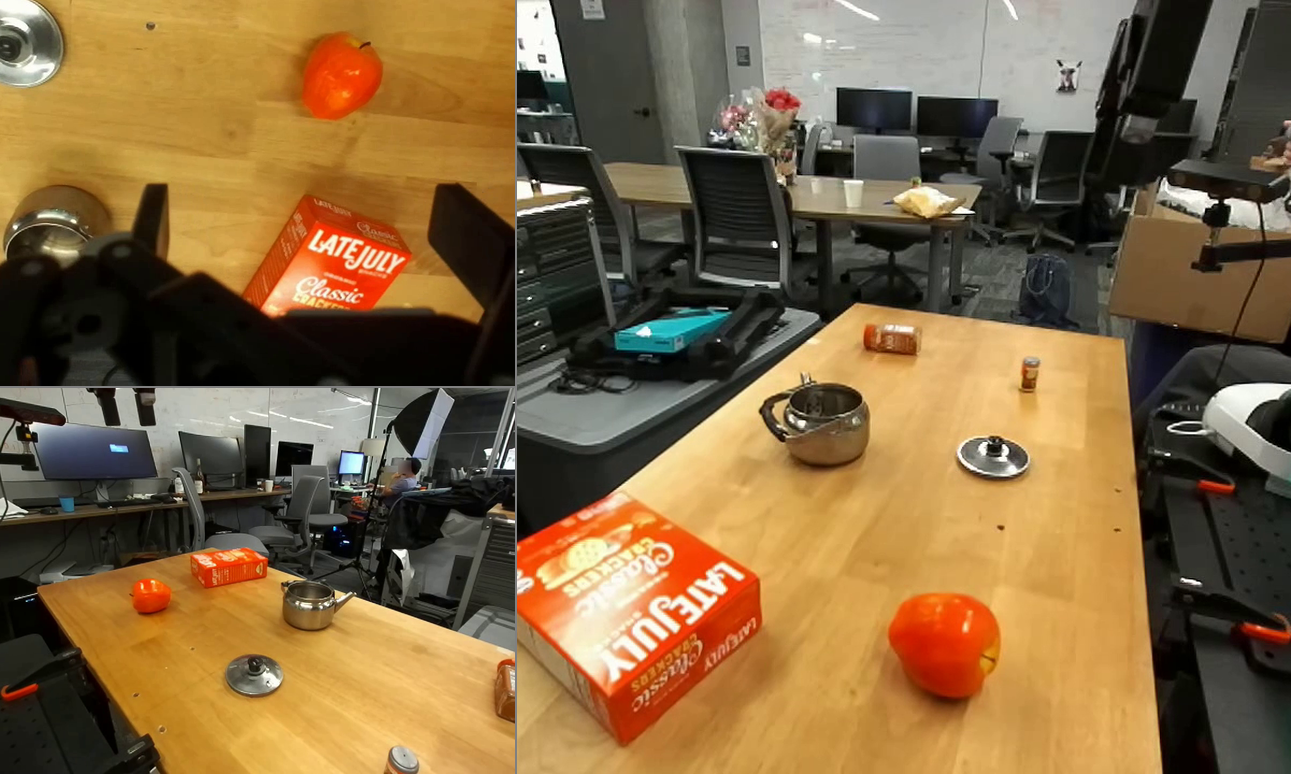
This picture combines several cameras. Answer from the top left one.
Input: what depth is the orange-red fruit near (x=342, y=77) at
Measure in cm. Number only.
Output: 46.5
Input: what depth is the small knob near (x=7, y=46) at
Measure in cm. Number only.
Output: 47.2
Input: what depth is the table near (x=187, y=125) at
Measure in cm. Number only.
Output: 55.3
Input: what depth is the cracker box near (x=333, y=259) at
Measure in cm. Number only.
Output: 57.5
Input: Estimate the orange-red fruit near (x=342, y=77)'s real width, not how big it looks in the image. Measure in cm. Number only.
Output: 7.6
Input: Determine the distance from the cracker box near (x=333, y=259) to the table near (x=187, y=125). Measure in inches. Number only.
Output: 9.1
